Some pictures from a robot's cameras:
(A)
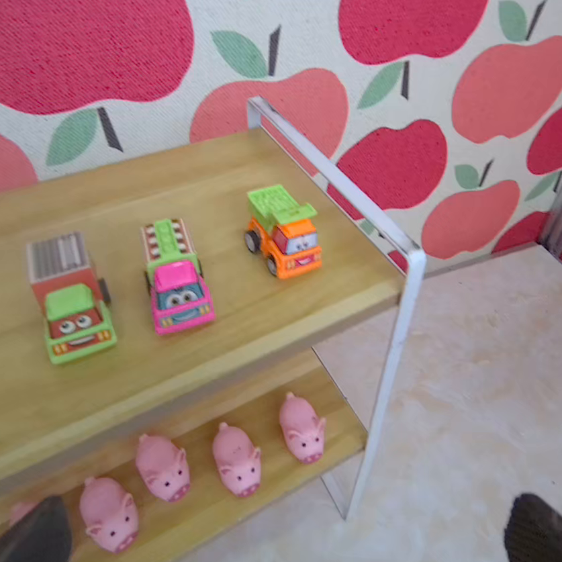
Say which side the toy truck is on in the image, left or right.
left

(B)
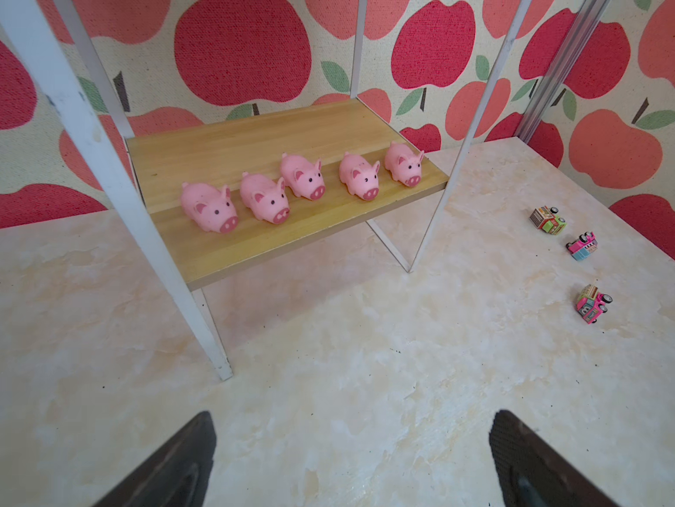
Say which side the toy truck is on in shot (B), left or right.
right

